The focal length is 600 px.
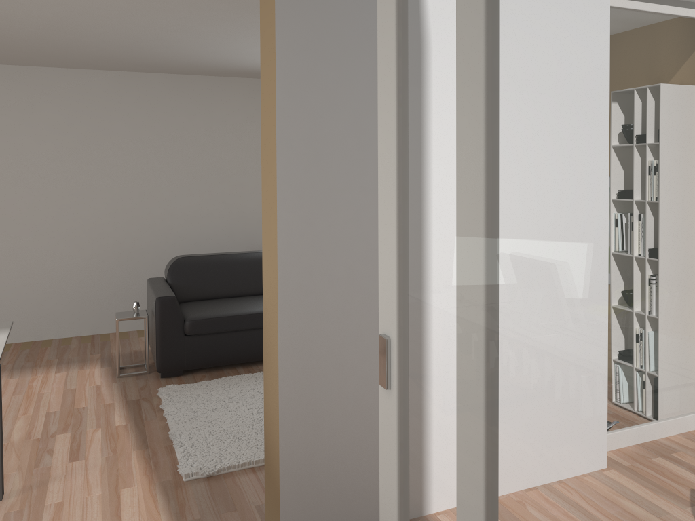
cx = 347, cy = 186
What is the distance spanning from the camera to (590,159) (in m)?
1.06

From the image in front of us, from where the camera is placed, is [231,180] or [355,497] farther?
[231,180]

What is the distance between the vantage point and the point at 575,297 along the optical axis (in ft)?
3.61

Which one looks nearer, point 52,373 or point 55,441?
point 55,441

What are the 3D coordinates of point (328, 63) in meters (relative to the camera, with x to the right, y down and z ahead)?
(-0.08, -0.53, 2.57)

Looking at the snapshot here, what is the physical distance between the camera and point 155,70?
19.5ft

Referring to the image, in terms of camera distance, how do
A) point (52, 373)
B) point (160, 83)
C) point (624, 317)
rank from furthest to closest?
point (160, 83) → point (52, 373) → point (624, 317)

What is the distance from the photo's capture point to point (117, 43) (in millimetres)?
4688

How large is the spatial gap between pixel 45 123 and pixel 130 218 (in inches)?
47.3

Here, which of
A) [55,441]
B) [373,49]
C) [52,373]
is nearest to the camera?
[373,49]

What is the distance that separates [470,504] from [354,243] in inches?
52.5

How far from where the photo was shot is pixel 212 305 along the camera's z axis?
5.07 metres

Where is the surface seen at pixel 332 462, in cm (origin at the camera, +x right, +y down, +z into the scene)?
(-7, 121, 262)

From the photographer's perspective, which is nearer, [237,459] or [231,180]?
[237,459]

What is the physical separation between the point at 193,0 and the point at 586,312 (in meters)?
3.07

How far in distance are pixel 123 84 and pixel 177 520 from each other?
437 cm

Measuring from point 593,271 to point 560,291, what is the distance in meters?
0.10

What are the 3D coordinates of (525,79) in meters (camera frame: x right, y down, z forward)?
(0.36, -0.22, 1.22)

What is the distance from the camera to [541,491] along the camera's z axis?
120cm

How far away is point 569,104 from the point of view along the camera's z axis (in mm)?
1109

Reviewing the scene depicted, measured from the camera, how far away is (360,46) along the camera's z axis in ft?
8.61

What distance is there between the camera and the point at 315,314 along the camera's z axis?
2573 millimetres

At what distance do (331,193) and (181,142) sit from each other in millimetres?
4021
